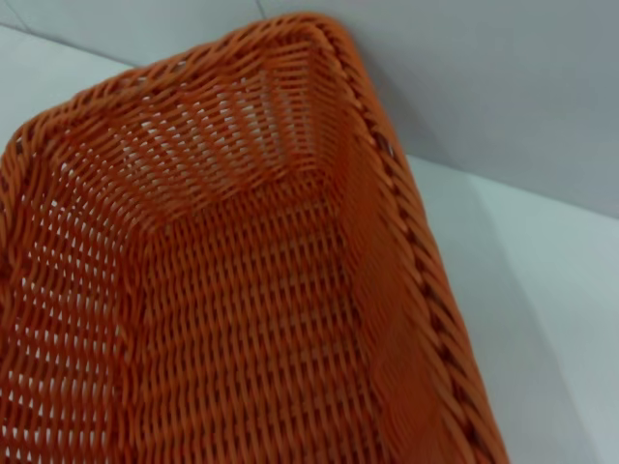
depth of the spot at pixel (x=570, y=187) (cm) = 27.9
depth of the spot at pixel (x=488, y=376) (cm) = 25.8
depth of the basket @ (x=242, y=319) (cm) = 31.0
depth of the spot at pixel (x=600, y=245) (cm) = 27.6
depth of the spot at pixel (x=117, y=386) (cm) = 31.1
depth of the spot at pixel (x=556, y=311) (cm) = 26.5
